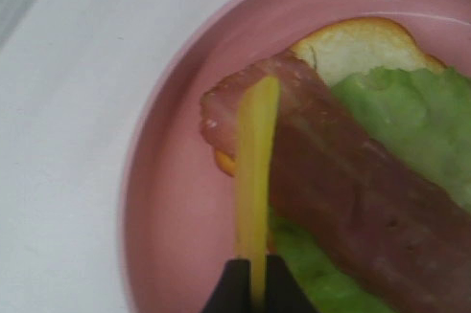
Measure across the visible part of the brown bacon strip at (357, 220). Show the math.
Real span: about 4.4 cm
Endpoints: (328, 253), (406, 167)
Span in pixels = sqrt((406 - 328)^2 + (253 - 167)^2) = 116 px
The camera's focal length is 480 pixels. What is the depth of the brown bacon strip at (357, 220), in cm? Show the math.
Depth = focal length * real span / span in pixels = 480 * 4.4 / 116 = 18.2 cm
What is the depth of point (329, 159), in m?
0.180
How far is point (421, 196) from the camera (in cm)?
18.4
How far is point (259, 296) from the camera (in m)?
0.104
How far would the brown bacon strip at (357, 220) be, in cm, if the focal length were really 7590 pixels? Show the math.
Depth = focal length * real span / span in pixels = 7590 * 4.4 / 116 = 287.9 cm
